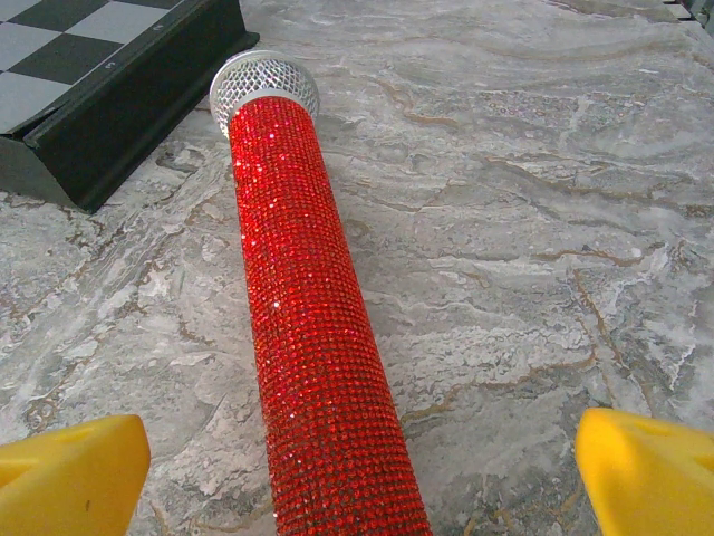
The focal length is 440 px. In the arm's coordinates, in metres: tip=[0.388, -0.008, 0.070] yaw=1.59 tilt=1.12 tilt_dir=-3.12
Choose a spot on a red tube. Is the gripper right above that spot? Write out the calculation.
Red tube: pixel (343, 479)
Where the gripper would land: (364, 456)
Offset right in the image ≈ -0.005 m
Offset up in the image ≈ -0.005 m
Image right, in the arm's axes = (cos(yaw), sin(yaw)) = (cos(1.59), sin(1.59)) = (-0.019, 1.000)
Image up, in the arm's axes = (-sin(yaw), cos(yaw)) = (-1.000, -0.019)
Move = offset right · image right + offset up · image up = -0.005 · (-0.019, 1.000) + (-0.005) · (-1.000, -0.019) = (0.005, -0.005) m
Goal = tip + move = (0.388, -0.008) + (0.005, -0.005) = (0.393, -0.013) m
Distance to move = √(0.005² + (-0.005)²) = 0.007 m
Lined up (within 0.02 m)? 0.007 < 0.02, so yes
